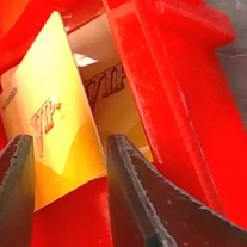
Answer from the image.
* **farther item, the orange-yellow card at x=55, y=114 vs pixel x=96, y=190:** Pixel x=96, y=190.
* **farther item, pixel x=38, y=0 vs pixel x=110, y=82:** Pixel x=110, y=82.
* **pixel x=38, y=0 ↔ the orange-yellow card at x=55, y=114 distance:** 38 mm.
